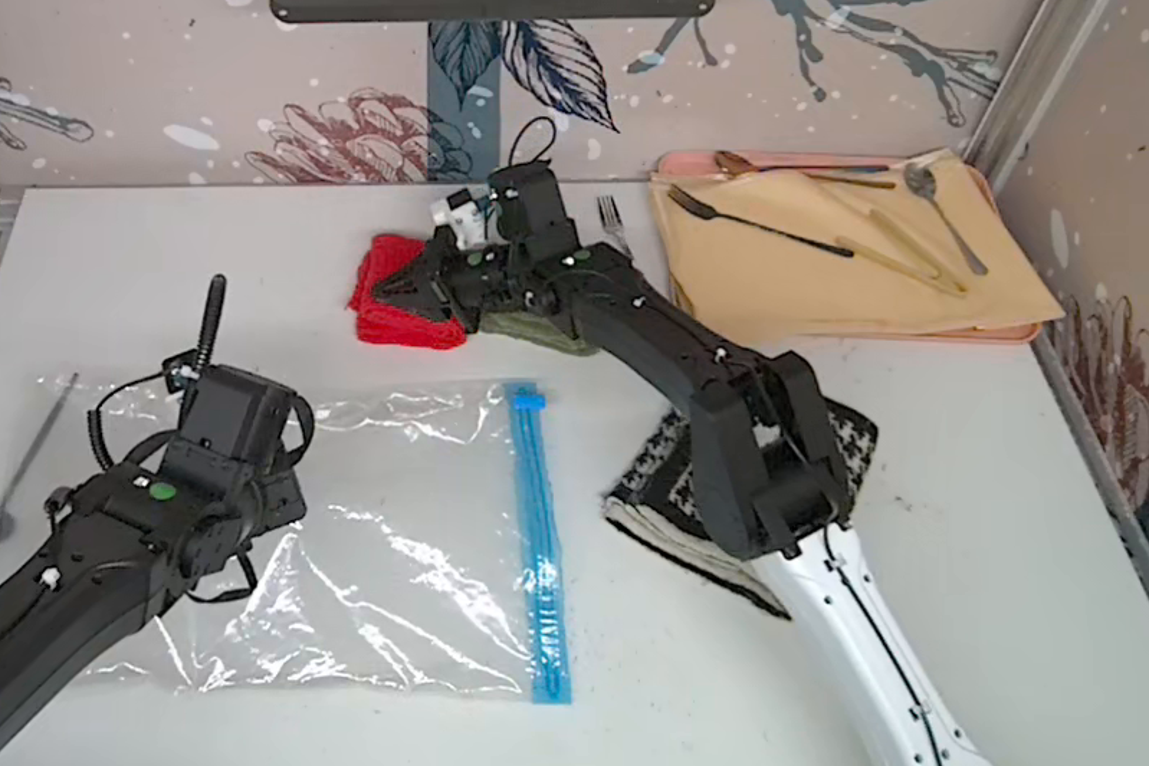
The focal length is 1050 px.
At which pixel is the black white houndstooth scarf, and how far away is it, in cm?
(657, 495), 92.9 cm
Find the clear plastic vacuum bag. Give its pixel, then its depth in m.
(419, 561), 0.877 m
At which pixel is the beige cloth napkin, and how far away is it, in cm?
(912, 243), 117.0 cm
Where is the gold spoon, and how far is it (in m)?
(729, 163), 1.247 m
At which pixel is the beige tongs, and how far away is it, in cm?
(939, 272), 114.5 cm
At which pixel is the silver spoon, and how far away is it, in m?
(919, 178), 1.228 m
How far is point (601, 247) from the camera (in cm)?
92.6
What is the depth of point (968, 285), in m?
1.132
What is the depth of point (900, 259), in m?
1.157
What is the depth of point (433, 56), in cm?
117.4
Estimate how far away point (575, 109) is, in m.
1.233
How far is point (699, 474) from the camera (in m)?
0.745
